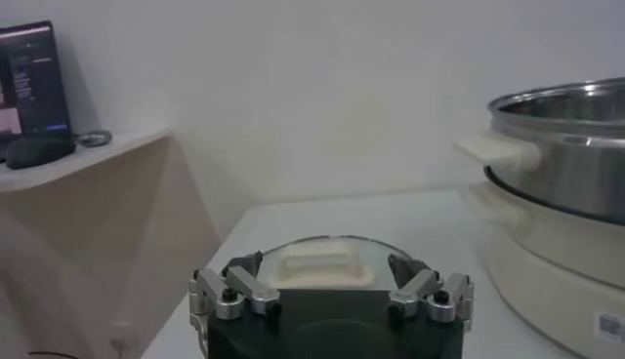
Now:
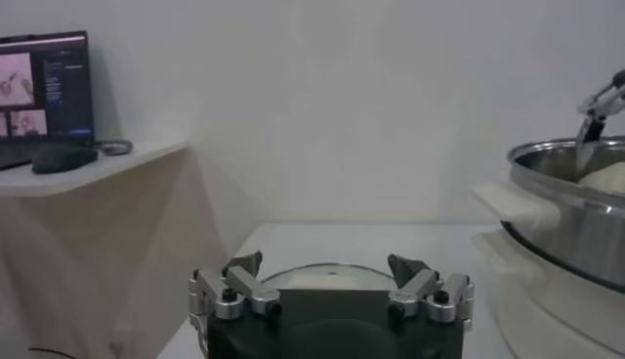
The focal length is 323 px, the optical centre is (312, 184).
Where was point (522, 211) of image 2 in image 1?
[503, 154]
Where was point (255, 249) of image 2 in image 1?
[246, 230]
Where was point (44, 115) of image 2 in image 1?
[16, 113]
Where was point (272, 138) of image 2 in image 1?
[255, 118]
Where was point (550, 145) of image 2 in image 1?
[529, 96]
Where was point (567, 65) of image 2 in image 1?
[544, 20]
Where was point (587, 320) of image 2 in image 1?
[571, 255]
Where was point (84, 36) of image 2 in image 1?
[49, 26]
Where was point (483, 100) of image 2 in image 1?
[463, 62]
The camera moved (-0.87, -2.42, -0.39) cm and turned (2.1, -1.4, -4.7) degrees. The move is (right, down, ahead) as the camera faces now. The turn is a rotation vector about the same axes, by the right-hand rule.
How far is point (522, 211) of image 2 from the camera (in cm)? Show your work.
In image 1: (503, 154)
Lens distortion: small
With the camera's turn undone = (503, 154) rotated by (-2.1, 1.4, 4.7) degrees = (515, 182)
Shift in y = 182 − 211 = -29 px
Pixels from centre = 182 − 184 = -2 px
Depth = (focal length × move down − pixels from centre × move ahead) ÷ shift = (323 × (-2.42) − (-2) × (-0.39)) ÷ (-29) = (-781.66 − 0.78) ÷ (-29) = -782.44 ÷ (-29) = 27.0 cm
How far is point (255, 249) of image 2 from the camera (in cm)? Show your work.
In image 1: (246, 230)
Lens distortion: small
With the camera's turn undone = (246, 230) rotated by (-2.1, 1.4, 4.7) degrees = (250, 237)
Shift in y = 237 − 249 = -12 px
Pixels from centre = 237 − 184 = 53 px
Depth = (focal length × move down − pixels from centre × move ahead) ÷ shift = (323 × (-2.42) − 53 × (-0.39)) ÷ (-12) = (-781.66 − (-20.67)) ÷ (-12) = -760.99 ÷ (-12) = 63.4 cm
